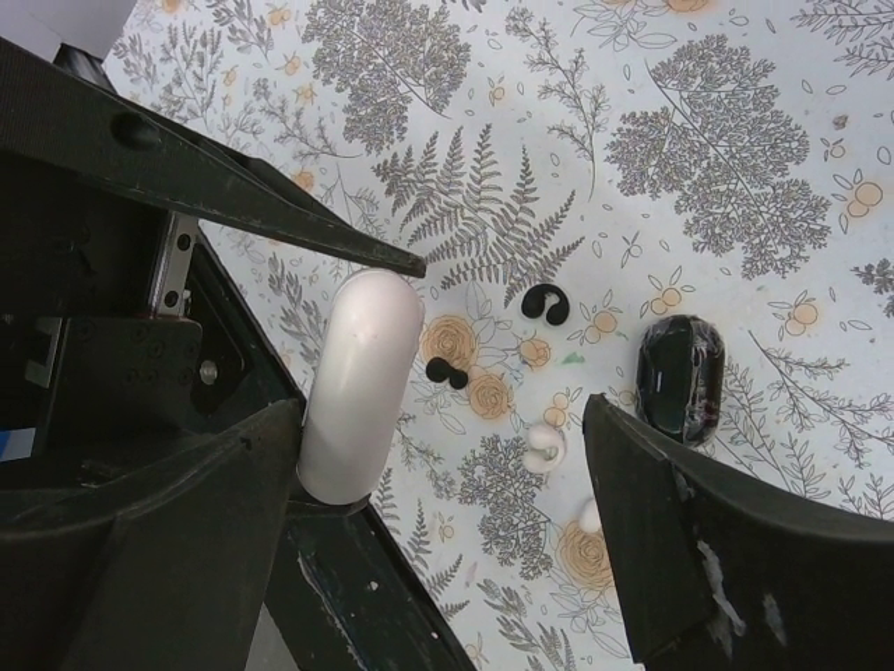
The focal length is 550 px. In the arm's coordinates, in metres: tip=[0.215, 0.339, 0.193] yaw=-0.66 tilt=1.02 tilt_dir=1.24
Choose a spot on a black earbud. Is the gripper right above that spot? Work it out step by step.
Black earbud: pixel (535, 299)
Where the gripper would land: (595, 396)
Gap right in the picture ≈ -0.031 m
Gap up in the picture ≈ 0.054 m
Picture right, in the arm's axes = (cos(yaw), sin(yaw)) = (cos(-0.66), sin(-0.66)) = (0.790, -0.613)
Picture up, in the arm's axes = (-sin(yaw), cos(yaw)) = (0.613, 0.790)
Move = gap right × picture right + gap up × picture up = -0.031 × (0.790, -0.613) + 0.054 × (0.613, 0.790) = (0.009, 0.062) m
New position = tip + move = (0.215, 0.339) + (0.009, 0.062) = (0.224, 0.401) m
Length of the move = √(0.009² + 0.062²) = 0.063 m
Lined up (within 0.02 m)? 0.063 ≥ 0.02, so no
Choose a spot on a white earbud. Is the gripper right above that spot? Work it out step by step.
White earbud: pixel (545, 455)
Where the gripper would land: (595, 396)
Gap right in the picture ≈ -0.029 m
Gap up in the picture ≈ -0.034 m
Picture right, in the arm's axes = (cos(yaw), sin(yaw)) = (cos(-0.66), sin(-0.66)) = (0.790, -0.613)
Picture up, in the arm's axes = (-sin(yaw), cos(yaw)) = (0.613, 0.790)
Move = gap right × picture right + gap up × picture up = -0.029 × (0.790, -0.613) + (-0.034) × (0.613, 0.790) = (-0.044, -0.009) m
New position = tip + move = (0.215, 0.339) + (-0.044, -0.009) = (0.171, 0.330) m
Length of the move = √((-0.044)² + (-0.009)²) = 0.045 m
Lined up (within 0.02 m)? 0.045 ≥ 0.02, so no
